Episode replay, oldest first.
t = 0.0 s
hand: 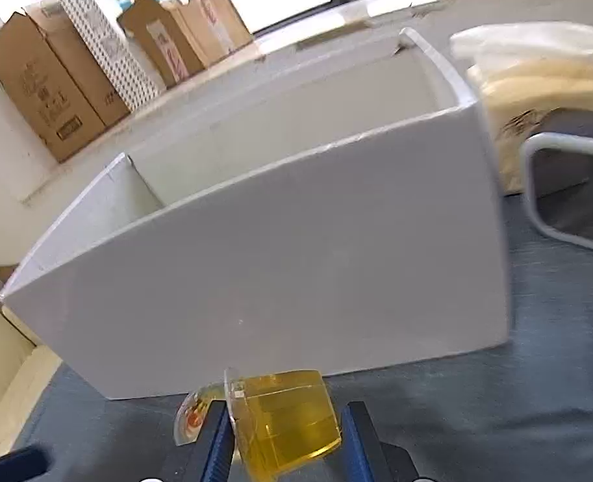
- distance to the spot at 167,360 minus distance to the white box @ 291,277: 2.1 inches
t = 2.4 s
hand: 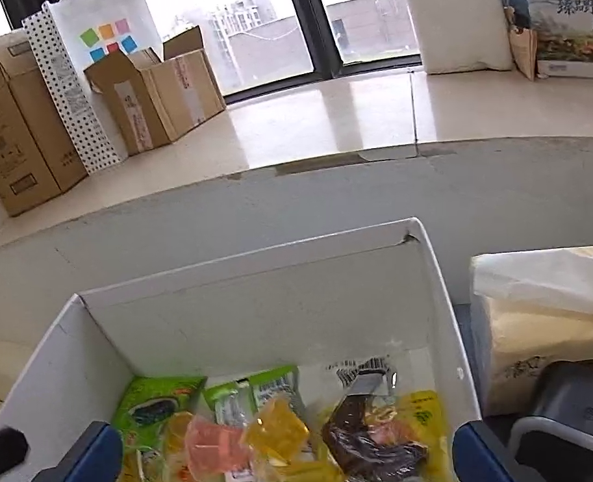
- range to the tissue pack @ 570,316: 7.5 inches
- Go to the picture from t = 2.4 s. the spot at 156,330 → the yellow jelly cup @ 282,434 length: 5.9 inches
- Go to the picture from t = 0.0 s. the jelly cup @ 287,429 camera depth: 4.6 inches
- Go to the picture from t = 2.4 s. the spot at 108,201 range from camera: 20.1 inches
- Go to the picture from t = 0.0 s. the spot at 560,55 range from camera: 7.4 inches
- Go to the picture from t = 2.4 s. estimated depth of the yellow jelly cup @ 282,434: 9.2 inches
